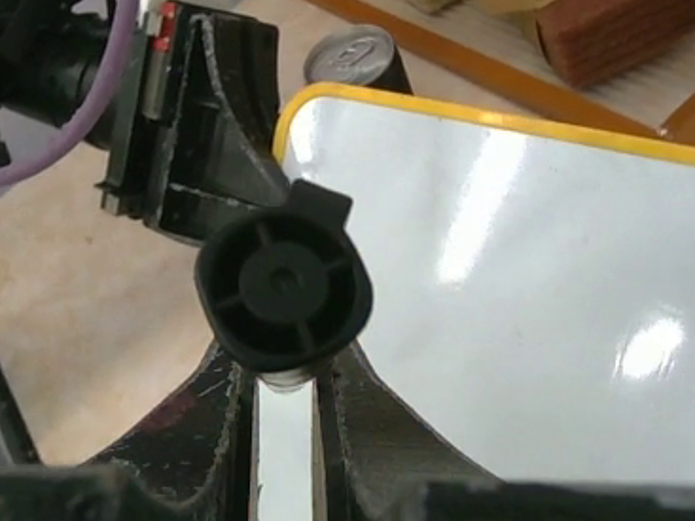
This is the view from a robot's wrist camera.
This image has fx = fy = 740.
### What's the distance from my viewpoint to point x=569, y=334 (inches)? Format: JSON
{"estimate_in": 10.5}

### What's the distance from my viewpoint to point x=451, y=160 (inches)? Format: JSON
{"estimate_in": 11.2}

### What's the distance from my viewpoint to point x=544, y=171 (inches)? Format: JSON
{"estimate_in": 10.4}

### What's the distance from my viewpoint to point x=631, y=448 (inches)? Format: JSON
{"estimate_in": 10.3}

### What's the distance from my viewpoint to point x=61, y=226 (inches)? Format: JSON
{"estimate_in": 25.8}

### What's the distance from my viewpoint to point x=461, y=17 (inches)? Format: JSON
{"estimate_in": 24.4}

